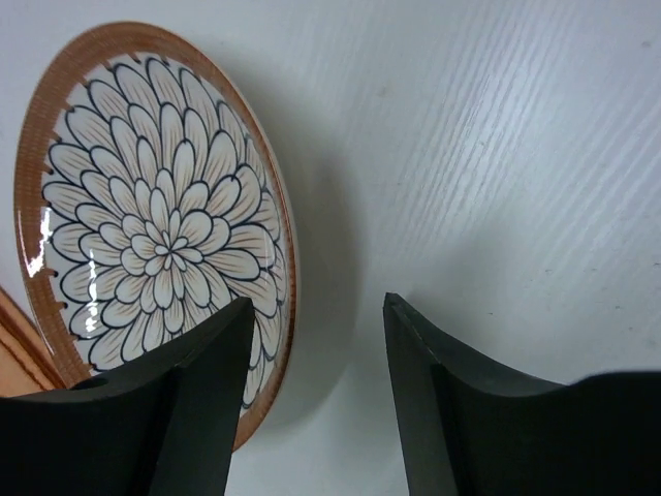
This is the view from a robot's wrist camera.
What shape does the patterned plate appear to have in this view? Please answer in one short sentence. The plate appears oval in this view.
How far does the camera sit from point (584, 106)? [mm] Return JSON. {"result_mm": 125}
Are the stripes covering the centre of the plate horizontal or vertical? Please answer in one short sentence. The centre of the plate is not striped; it bears a pattern of layered flower petals.
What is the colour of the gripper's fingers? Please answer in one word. Black
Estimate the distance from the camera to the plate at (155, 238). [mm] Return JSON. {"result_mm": 234}
